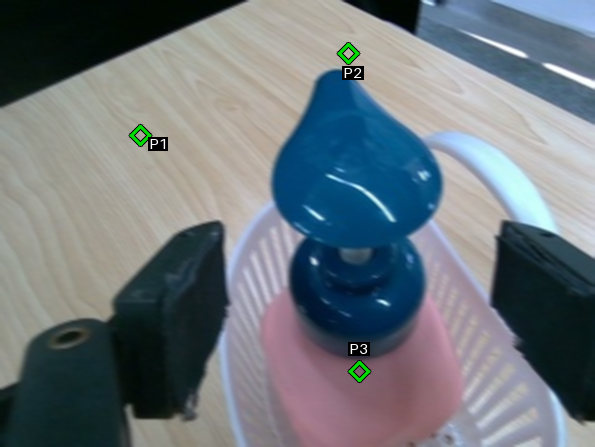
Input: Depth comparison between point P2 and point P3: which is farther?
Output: point P2
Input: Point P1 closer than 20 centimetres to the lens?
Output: no
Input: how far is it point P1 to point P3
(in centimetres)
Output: 31.3
